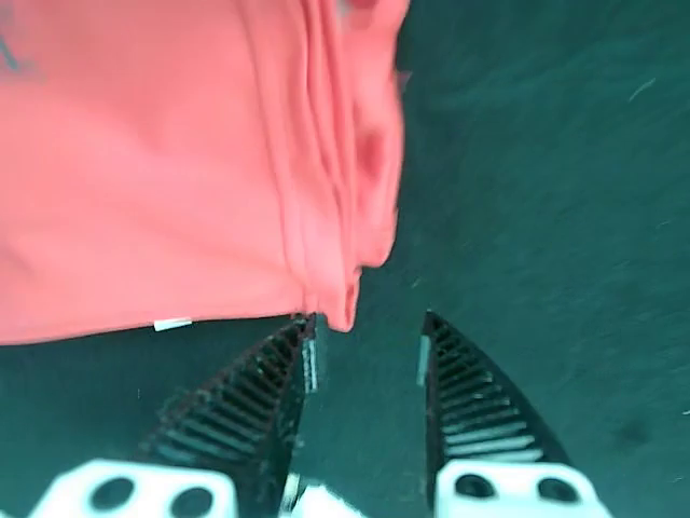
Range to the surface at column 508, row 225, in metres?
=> 0.18 m or so.
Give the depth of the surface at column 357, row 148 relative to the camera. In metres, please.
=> I'd say 0.16 m.
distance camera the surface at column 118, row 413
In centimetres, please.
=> Roughly 25 cm from the viewpoint.
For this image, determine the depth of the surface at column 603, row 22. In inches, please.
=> 6 in or so.
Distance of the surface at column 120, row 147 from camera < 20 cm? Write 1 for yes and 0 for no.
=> 1
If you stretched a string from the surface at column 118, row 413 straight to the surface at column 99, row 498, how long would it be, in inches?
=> The distance is about 8 in.
